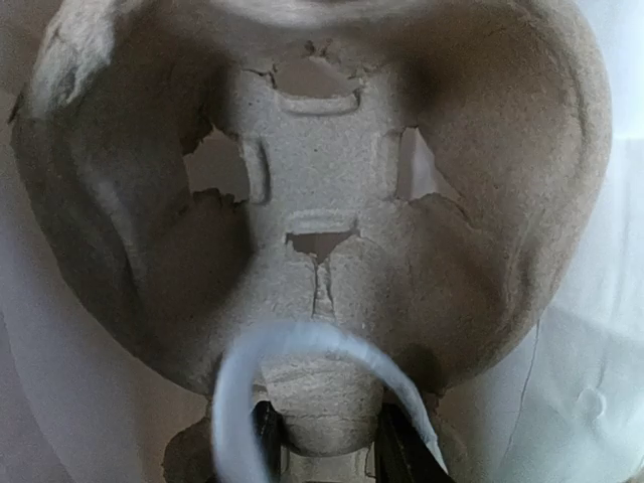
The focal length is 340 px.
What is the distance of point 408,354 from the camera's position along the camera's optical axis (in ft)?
0.284

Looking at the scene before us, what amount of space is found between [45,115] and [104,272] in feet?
0.109

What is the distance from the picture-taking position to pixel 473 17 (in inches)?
1.97

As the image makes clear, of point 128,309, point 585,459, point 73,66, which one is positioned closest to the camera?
point 73,66

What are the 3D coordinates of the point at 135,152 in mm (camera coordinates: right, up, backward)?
(-41, 18, -63)

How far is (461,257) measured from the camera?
0.080 meters

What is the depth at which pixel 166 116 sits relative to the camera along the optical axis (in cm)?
6.9

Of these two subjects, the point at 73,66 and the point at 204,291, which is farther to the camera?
the point at 204,291

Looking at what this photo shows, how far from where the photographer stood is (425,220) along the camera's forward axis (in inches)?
3.45

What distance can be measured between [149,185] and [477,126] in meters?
0.074

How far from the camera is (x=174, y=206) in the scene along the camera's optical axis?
7.7 cm

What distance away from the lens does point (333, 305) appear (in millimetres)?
88

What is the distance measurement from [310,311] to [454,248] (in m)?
0.040

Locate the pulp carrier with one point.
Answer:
(322, 201)

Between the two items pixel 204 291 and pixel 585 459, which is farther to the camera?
pixel 585 459

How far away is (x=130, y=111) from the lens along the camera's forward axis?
0.059 meters

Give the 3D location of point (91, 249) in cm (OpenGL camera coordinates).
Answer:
(-4.7, -0.2, -5.7)
